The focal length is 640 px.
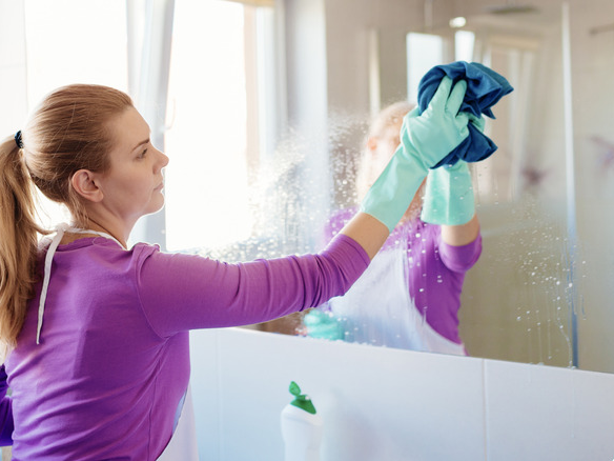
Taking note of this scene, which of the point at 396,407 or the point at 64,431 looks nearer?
the point at 64,431

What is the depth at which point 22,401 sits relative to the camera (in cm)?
93

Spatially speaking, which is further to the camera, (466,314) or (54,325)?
(466,314)

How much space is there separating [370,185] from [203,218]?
0.44 metres

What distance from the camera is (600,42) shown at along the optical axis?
907mm

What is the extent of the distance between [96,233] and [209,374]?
2.15 ft

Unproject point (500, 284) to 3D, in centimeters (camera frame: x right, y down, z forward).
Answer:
(32, 9, 103)

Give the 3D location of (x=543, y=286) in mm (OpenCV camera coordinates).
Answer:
(372, 89, 991)

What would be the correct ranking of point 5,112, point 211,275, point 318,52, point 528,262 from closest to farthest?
point 211,275, point 528,262, point 318,52, point 5,112

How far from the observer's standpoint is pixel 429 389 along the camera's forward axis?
112cm

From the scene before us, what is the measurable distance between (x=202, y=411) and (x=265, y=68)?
78 centimetres

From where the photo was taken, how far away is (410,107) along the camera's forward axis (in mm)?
1096

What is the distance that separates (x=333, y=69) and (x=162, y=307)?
0.59 meters

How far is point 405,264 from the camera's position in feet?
3.76

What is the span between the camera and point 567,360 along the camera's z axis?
3.21ft

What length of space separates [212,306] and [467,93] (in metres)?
0.51

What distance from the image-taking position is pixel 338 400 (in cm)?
125

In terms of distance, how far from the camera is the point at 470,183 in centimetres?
104

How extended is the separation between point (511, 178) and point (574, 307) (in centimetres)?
22

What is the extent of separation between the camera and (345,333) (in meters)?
1.24

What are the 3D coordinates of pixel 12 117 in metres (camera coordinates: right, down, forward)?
(-0.79, -0.30, 1.78)

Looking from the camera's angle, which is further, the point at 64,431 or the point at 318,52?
the point at 318,52

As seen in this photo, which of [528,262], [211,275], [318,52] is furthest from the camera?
[318,52]
